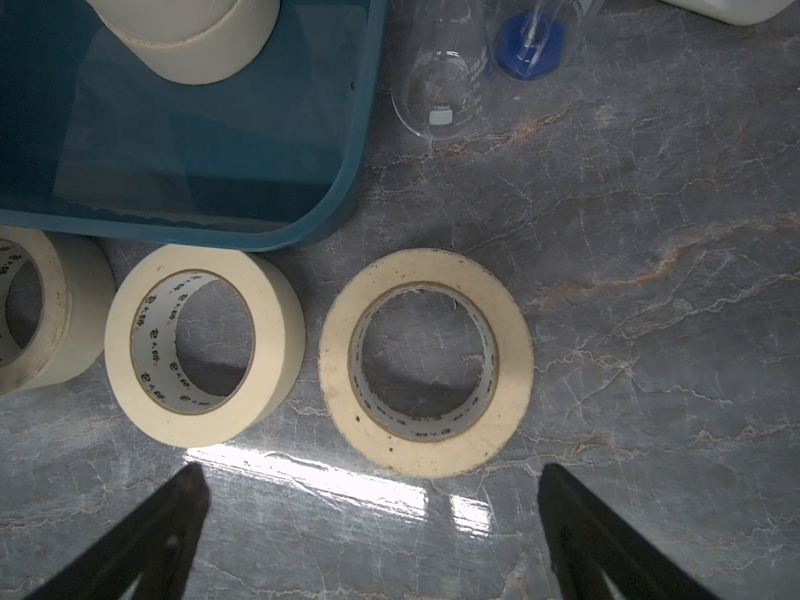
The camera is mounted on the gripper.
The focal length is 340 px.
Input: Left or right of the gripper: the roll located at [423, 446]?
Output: Right.
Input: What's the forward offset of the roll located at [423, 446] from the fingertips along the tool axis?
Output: 64 mm.
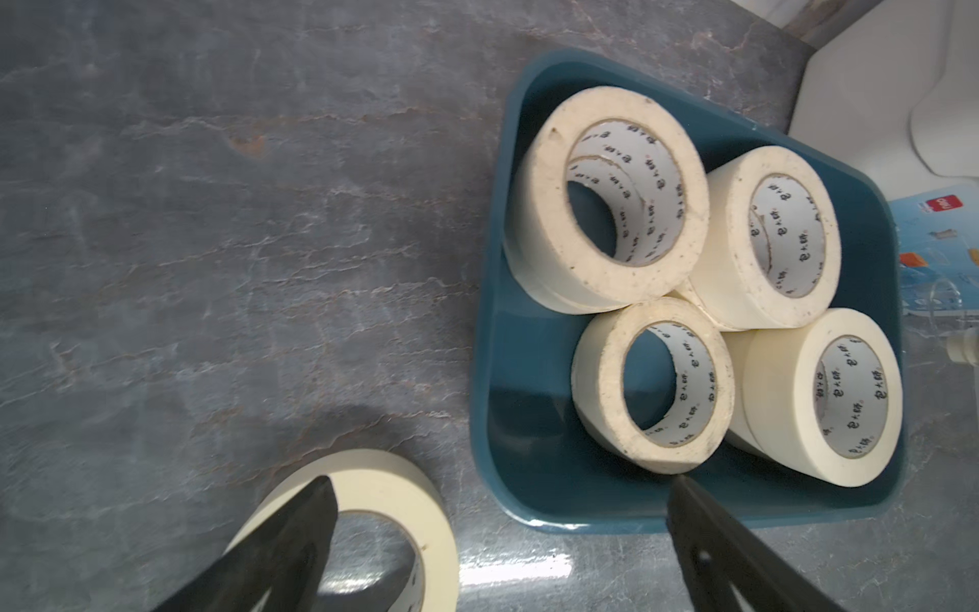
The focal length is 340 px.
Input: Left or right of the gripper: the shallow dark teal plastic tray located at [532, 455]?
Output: Right.
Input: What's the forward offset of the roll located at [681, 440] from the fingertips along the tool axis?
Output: 107 mm.
